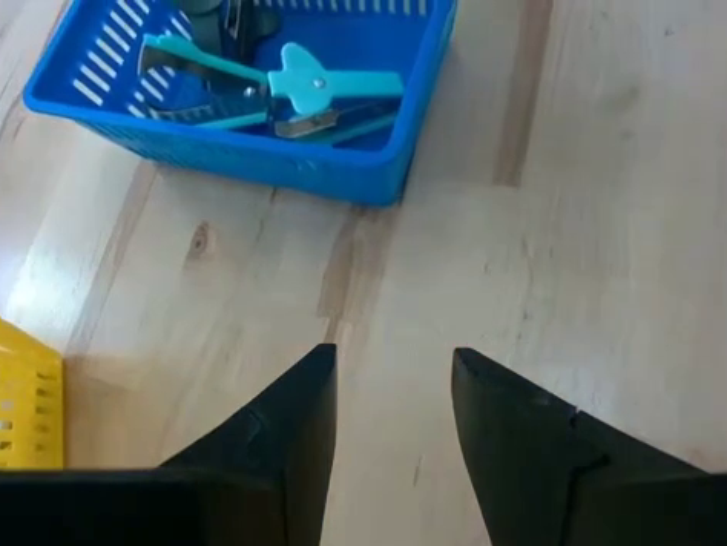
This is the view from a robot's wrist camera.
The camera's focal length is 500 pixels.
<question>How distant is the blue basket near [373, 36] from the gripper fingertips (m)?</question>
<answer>0.180 m</answer>
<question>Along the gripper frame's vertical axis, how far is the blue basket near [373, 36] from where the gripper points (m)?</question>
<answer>up 0.084 m</answer>
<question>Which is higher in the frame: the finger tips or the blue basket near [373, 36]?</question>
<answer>the blue basket near [373, 36]</answer>
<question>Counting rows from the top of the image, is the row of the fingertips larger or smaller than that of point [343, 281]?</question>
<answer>larger</answer>
